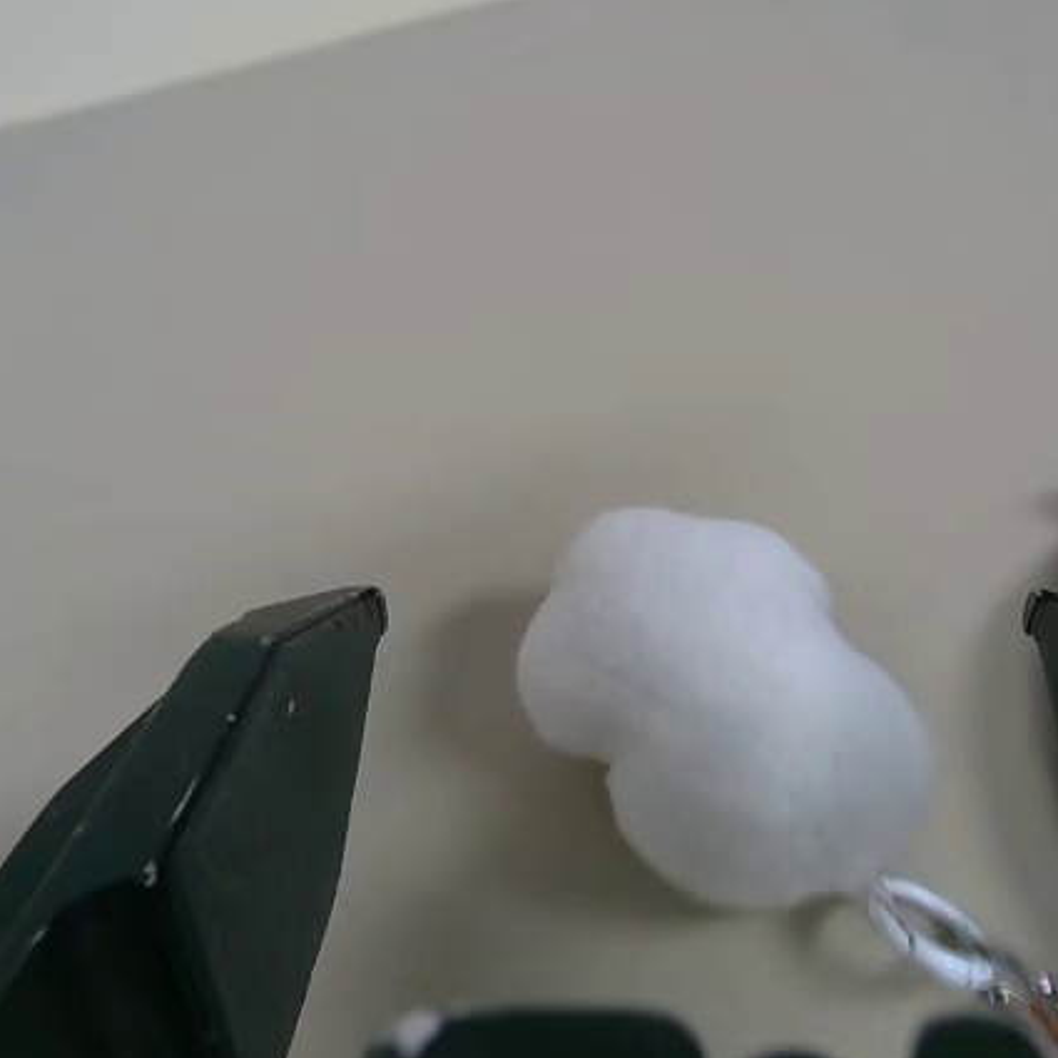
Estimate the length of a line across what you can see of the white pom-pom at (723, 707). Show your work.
Real span ≈ 5.8 cm
Edges: (578, 535), (873, 886)
Span in pixels = √((873 - 578)² + (886 - 535)²) = 459 px
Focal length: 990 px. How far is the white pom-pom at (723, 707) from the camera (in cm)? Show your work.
Depth = focal length · real span / span in pixels = 990 · 5.8 / 459 = 12.5 cm
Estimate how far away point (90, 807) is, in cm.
6.3
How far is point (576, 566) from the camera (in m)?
0.13
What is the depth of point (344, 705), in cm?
9.0
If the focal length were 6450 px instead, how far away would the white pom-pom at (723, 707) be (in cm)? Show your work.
Depth = focal length · real span / span in pixels = 6450 · 5.8 / 459 = 81.5 cm
